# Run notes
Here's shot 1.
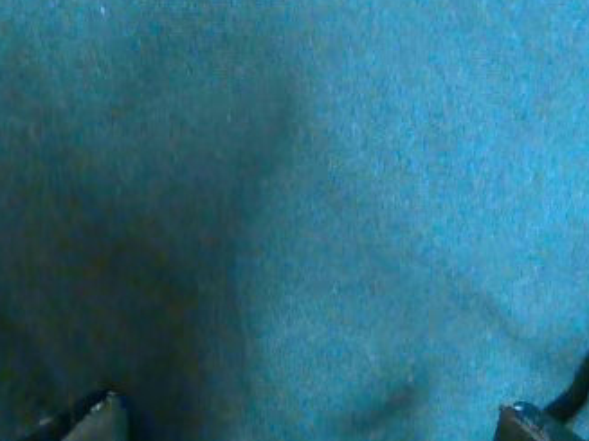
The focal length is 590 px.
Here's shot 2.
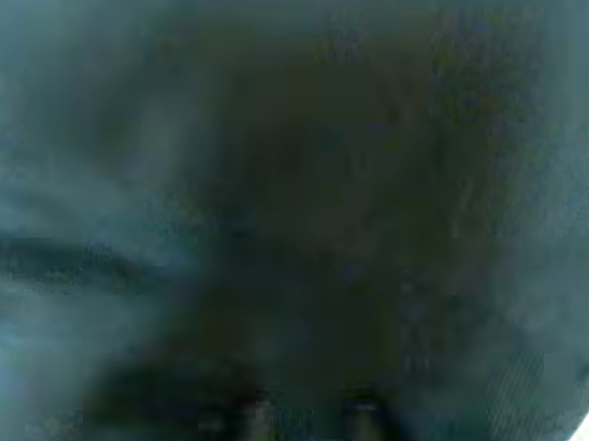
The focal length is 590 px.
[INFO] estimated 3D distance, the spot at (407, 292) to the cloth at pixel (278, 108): 3.6 centimetres
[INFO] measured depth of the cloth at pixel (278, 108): 9.0 centimetres
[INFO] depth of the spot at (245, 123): 9.1 centimetres
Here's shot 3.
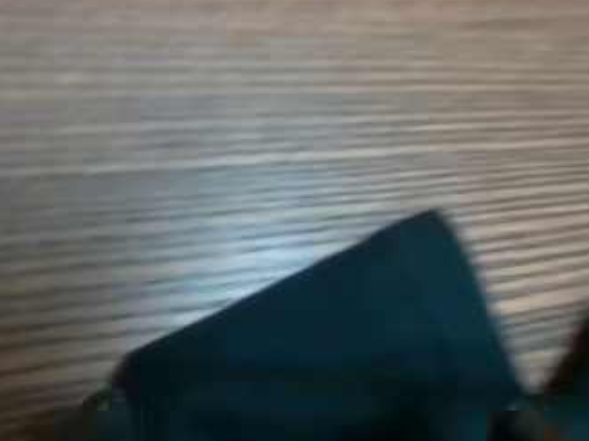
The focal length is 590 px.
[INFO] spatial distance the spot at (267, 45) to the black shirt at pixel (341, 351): 7.6 centimetres
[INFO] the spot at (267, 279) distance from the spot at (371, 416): 3.8 centimetres
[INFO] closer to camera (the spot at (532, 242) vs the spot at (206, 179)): The spot at (206, 179)
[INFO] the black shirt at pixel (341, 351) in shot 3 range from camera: 13.3 centimetres
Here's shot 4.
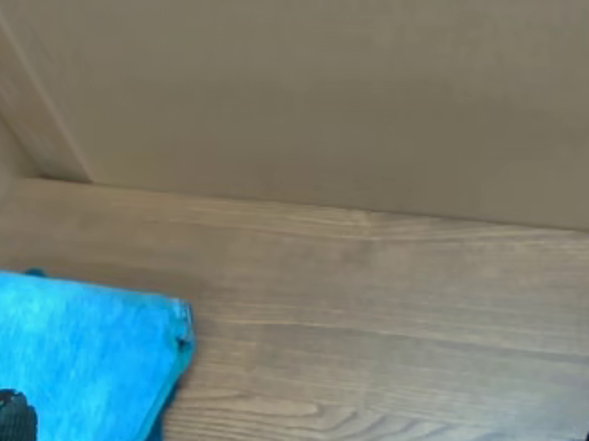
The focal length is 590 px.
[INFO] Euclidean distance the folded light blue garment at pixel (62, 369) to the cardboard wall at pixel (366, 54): 41.4 centimetres
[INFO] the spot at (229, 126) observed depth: 66.7 centimetres
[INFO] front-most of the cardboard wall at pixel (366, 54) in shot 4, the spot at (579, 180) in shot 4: The cardboard wall at pixel (366, 54) in shot 4
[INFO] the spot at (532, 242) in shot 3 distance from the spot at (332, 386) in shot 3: 6.9 centimetres
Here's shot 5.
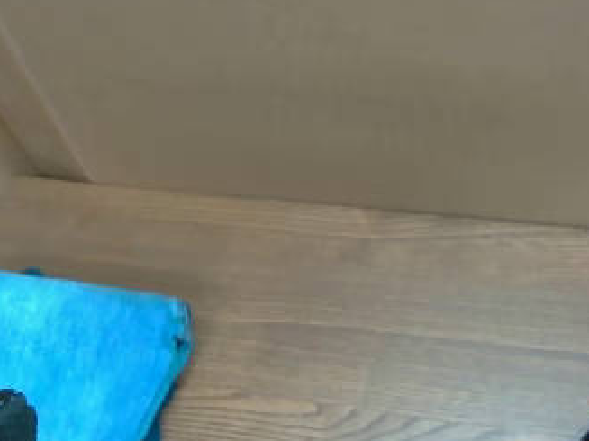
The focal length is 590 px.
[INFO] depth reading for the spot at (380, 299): 66.9 centimetres
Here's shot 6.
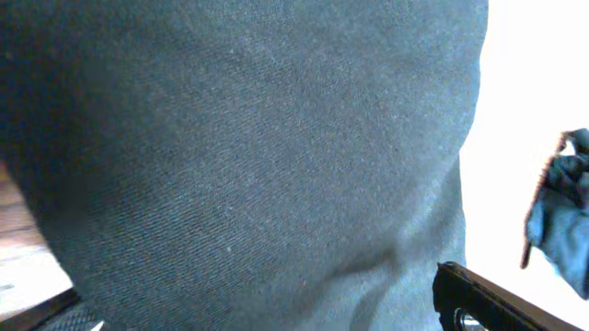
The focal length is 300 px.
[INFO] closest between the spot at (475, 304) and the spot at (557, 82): The spot at (475, 304)
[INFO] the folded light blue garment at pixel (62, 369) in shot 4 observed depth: 56.2 centimetres
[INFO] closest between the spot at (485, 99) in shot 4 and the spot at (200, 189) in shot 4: The spot at (485, 99) in shot 4
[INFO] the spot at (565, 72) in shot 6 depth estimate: 43.8 centimetres
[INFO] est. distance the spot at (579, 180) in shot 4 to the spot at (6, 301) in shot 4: 61.5 centimetres
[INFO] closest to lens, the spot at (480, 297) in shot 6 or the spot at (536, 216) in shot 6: The spot at (480, 297) in shot 6
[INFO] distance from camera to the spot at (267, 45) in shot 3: 14.6 centimetres
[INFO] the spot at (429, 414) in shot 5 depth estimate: 58.8 centimetres
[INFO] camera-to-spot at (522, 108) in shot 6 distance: 33.4 centimetres
